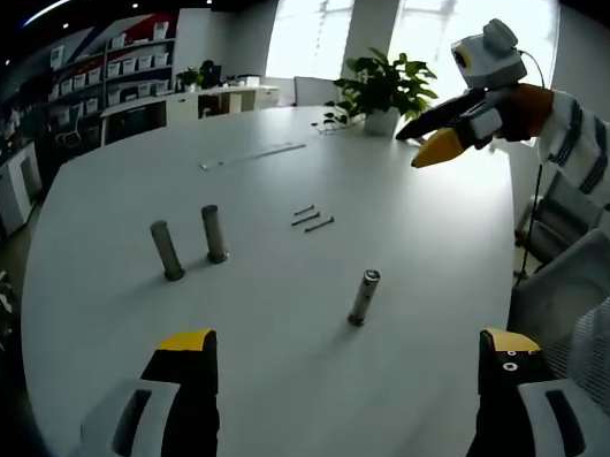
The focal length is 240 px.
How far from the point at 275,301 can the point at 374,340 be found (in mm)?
103

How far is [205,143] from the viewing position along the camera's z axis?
63.7 centimetres

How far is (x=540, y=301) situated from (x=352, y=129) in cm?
87.8

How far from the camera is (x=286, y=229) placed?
1.093ft

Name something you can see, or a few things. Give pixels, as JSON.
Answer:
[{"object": "striped sleeve", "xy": [604, 142]}]

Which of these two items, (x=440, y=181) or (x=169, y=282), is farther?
(x=440, y=181)

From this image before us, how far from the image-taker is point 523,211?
1673 mm

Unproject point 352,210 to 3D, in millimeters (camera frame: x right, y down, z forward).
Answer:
(77, -30, 389)

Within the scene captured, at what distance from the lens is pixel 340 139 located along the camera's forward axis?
74.4 cm

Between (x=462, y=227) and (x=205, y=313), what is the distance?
0.42 m

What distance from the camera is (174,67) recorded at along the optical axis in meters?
3.49

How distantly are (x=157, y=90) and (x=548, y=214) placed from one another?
561.2cm

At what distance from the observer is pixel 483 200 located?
490 millimetres

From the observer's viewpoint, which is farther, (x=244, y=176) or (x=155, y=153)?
(x=155, y=153)

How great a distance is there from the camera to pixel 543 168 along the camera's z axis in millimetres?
1391

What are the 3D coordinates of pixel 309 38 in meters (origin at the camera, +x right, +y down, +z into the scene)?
(-0.069, -2.785, 2.815)

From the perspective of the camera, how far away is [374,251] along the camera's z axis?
1.010 ft

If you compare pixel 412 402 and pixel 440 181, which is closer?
pixel 412 402
